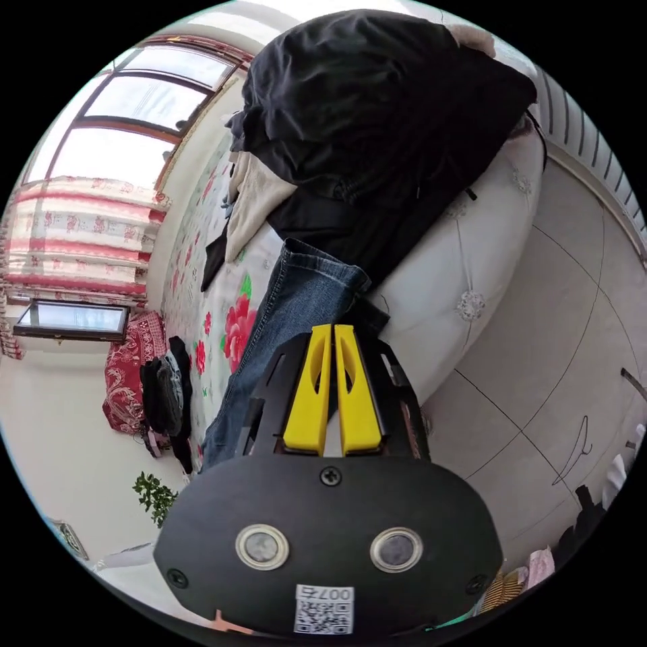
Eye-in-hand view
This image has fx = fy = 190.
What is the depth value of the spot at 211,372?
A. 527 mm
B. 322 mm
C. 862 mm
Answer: C.
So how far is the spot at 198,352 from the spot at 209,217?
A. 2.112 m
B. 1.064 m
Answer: B.
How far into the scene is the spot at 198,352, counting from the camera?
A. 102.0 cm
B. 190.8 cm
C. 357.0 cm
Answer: A.
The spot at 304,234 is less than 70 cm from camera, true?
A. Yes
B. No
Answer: A.
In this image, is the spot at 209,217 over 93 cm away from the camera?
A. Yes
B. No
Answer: A.
